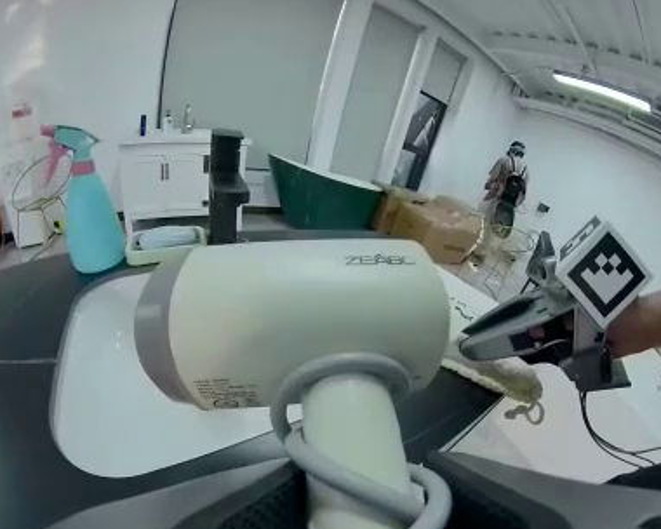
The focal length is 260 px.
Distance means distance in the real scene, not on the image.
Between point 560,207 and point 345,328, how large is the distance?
4660 millimetres

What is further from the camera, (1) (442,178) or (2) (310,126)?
(1) (442,178)

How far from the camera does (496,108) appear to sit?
347.4 cm

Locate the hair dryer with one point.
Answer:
(298, 333)

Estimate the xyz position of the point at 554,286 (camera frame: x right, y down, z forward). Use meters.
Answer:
(0.219, 0.010, 0.208)

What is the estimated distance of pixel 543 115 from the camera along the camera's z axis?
10.860 feet

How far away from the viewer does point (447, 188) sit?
389.7 cm

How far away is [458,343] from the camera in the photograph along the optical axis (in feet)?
0.84

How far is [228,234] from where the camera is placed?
41.9cm

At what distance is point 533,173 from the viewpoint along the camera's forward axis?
138.88 inches

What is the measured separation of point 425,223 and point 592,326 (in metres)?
2.49

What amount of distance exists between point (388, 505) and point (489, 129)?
15.888 feet

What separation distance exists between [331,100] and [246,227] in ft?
5.08

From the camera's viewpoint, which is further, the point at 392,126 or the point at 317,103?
the point at 392,126

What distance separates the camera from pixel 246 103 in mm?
2427

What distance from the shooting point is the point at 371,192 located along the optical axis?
8.828 feet

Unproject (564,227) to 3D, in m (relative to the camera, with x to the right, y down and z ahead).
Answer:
(3.392, -0.752, 3.103)

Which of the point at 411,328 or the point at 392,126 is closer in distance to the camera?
the point at 411,328
